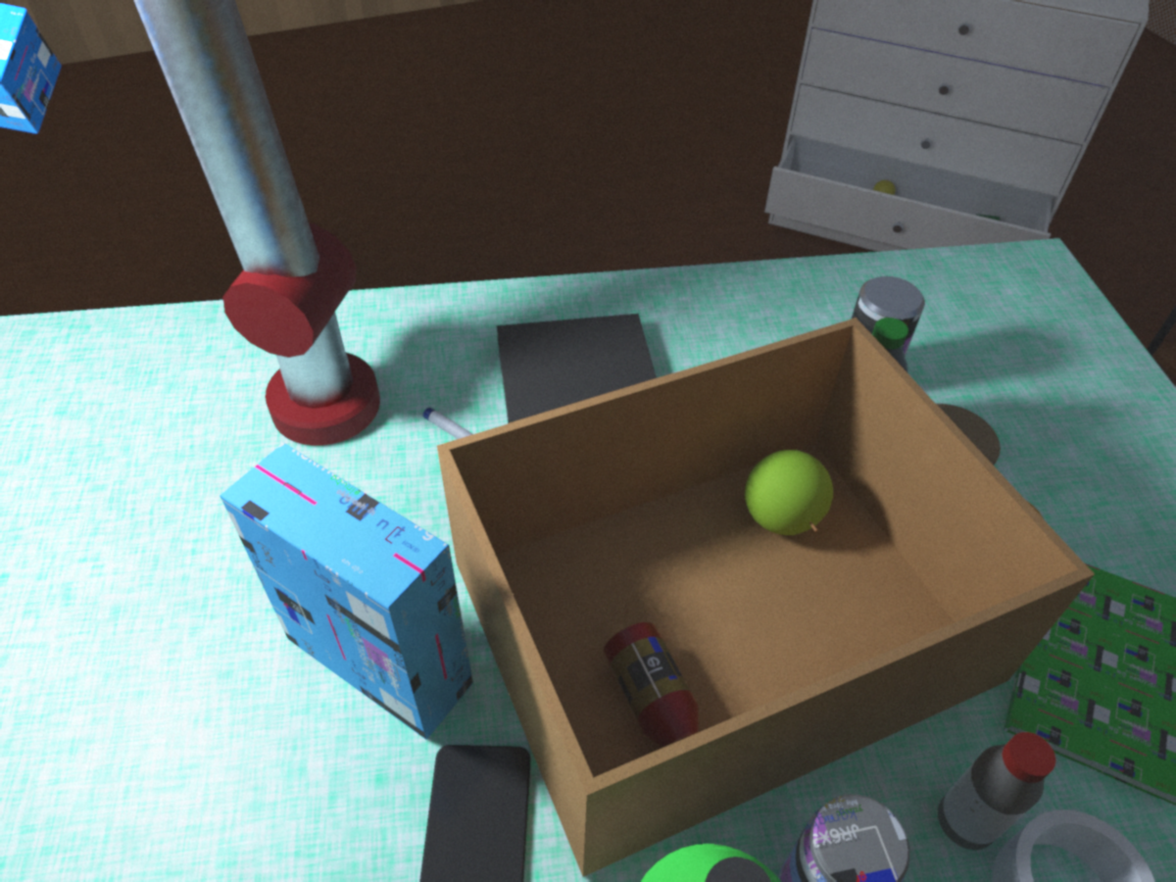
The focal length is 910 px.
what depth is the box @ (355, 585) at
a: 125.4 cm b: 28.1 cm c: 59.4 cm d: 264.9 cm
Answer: c: 59.4 cm
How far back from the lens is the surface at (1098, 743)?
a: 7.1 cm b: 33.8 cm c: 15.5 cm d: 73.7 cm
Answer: d: 73.7 cm
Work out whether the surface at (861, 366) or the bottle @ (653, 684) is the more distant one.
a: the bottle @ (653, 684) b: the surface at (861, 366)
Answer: b: the surface at (861, 366)
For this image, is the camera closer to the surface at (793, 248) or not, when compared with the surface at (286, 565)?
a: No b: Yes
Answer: a: No
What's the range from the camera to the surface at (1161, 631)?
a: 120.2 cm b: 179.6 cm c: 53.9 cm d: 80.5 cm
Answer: d: 80.5 cm
